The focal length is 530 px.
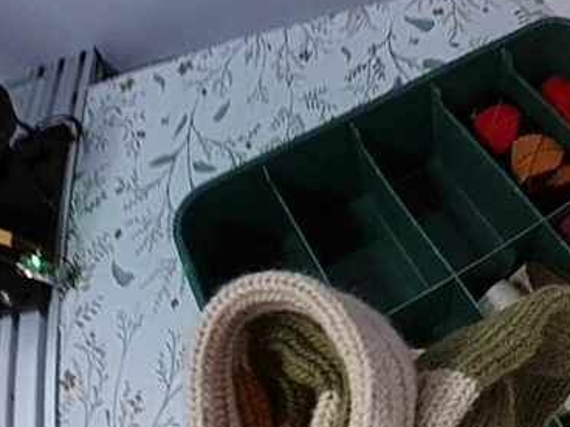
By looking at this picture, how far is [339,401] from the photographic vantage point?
0.070 meters

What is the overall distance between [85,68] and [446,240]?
437mm

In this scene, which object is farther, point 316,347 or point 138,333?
point 138,333

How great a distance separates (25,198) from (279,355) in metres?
0.396

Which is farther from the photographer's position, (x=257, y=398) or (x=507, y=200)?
(x=507, y=200)

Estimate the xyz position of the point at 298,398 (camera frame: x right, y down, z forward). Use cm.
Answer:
(0.2, 2.8, 7.6)

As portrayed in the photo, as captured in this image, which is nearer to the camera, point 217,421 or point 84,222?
point 217,421

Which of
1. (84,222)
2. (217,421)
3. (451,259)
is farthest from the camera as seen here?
(84,222)

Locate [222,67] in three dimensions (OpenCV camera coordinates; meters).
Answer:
(-0.062, -0.141, 0.499)

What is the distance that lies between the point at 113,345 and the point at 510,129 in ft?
1.019

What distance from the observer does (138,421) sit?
330mm

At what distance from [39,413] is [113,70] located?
1.345 feet

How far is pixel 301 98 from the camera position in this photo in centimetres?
45.2

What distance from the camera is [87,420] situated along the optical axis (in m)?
0.337

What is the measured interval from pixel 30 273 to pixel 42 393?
0.321ft

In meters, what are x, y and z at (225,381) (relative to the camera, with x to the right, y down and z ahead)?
(-0.008, 0.023, 0.071)

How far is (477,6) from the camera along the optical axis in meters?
0.465

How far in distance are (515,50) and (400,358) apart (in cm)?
32.2

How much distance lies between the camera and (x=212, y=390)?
0.070 meters

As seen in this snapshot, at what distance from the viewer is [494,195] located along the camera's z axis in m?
0.313

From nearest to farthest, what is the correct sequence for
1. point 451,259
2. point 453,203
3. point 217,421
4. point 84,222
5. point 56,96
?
point 217,421, point 451,259, point 453,203, point 84,222, point 56,96

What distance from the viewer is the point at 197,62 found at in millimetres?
511

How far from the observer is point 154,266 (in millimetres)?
393
